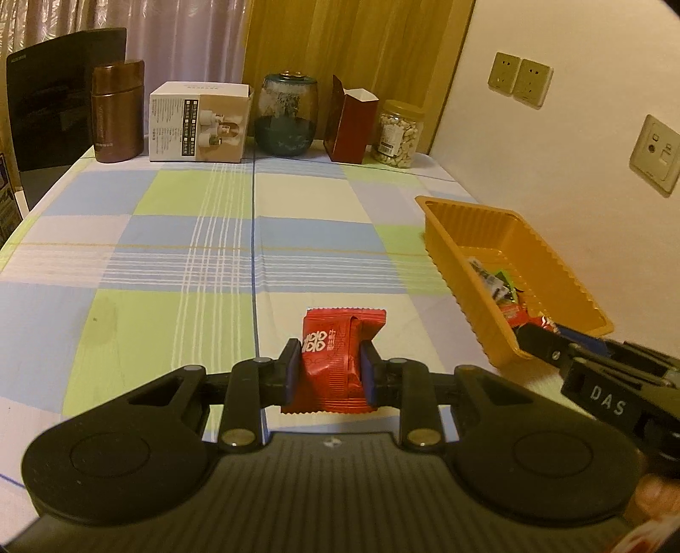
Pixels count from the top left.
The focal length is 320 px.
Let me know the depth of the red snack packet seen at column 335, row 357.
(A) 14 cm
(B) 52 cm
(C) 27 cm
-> A
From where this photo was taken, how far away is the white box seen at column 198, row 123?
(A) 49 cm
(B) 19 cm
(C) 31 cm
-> A
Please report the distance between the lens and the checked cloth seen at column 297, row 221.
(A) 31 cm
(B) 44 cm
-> B
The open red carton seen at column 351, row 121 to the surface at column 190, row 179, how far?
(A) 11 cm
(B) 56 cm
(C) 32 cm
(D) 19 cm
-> C
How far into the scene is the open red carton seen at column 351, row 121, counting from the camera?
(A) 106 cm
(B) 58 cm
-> B
